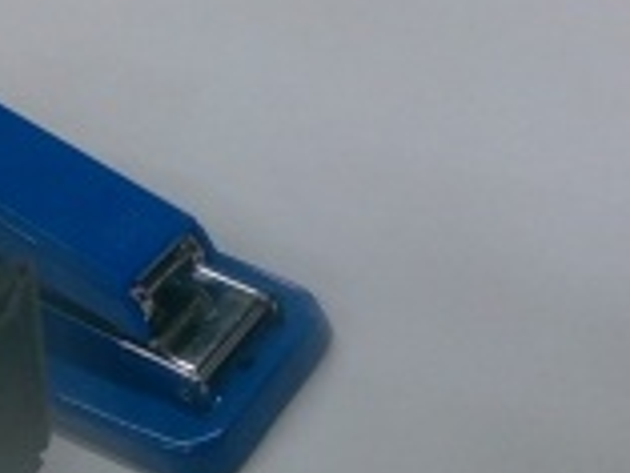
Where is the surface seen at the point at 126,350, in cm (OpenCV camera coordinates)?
(-3.7, 2.2, 17.1)

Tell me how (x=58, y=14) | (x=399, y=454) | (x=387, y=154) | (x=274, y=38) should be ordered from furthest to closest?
1. (x=58, y=14)
2. (x=274, y=38)
3. (x=387, y=154)
4. (x=399, y=454)

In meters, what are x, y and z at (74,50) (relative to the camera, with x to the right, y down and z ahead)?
(-0.083, -0.065, 0.303)

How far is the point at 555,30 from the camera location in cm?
27.0

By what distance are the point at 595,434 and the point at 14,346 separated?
117 mm

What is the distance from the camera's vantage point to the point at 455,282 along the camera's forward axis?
19.8 centimetres

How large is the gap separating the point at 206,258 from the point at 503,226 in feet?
0.245

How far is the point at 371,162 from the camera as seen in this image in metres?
0.235

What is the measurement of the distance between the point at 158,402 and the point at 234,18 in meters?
0.173

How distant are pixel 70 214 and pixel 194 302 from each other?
0.098ft

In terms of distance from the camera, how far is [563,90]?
0.246 m

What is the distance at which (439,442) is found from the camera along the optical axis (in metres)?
0.168

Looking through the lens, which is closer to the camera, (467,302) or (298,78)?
(467,302)

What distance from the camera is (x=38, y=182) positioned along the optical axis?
0.174 m

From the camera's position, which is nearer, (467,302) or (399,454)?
(399,454)

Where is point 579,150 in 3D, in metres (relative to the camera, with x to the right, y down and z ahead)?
(0.069, -0.022, 0.226)

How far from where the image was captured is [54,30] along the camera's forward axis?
317 millimetres

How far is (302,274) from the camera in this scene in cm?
20.7

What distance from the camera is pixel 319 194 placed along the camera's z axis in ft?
0.749

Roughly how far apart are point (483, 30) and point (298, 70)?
0.196ft

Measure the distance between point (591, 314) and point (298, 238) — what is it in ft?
0.237

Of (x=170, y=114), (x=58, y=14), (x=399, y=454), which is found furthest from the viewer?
(x=58, y=14)
